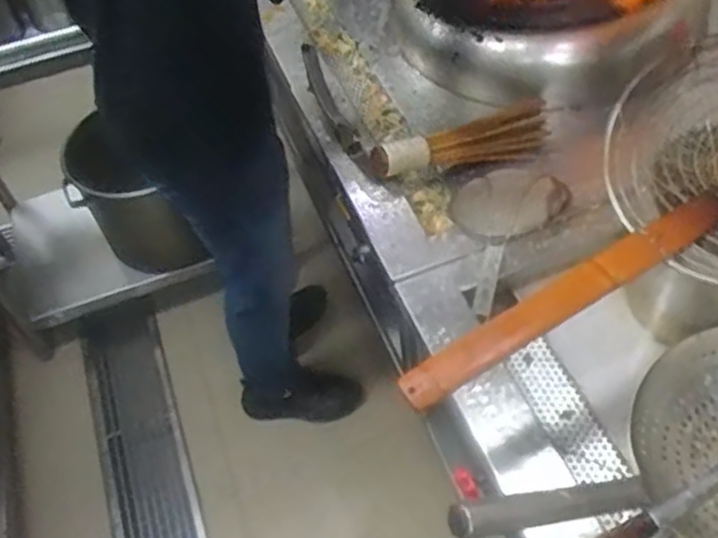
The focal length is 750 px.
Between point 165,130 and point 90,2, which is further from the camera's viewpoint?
point 165,130

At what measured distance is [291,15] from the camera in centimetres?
147.6

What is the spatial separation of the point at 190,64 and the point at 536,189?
57.8 cm

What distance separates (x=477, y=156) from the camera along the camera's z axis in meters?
1.176

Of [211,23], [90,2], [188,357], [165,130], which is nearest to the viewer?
[90,2]

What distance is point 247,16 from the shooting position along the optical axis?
3.797ft

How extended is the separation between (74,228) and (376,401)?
0.955 m

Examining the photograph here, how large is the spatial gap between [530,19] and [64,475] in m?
1.505

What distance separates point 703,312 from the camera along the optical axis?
0.886 m

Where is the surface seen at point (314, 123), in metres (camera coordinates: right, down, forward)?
(-0.073, -0.237, 1.231)

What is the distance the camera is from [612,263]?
30.67 inches

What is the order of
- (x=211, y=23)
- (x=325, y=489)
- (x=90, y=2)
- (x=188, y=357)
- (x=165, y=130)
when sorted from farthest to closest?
(x=188, y=357) > (x=325, y=489) > (x=165, y=130) > (x=211, y=23) > (x=90, y=2)

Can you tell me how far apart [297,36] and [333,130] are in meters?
0.338

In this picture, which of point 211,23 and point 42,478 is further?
point 42,478

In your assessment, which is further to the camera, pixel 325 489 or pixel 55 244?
pixel 55 244

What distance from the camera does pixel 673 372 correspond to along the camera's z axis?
2.755 feet

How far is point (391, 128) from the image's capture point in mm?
1237

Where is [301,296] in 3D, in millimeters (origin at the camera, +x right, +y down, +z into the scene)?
(-150, 72, 1968)

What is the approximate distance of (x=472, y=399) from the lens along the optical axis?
90.9 centimetres

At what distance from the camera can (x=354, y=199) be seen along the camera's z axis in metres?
1.138

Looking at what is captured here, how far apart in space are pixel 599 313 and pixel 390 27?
2.341 feet

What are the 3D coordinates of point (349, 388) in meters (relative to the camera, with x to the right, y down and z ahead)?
(-0.021, 0.275, 1.737)

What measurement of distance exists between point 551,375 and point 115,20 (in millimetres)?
708
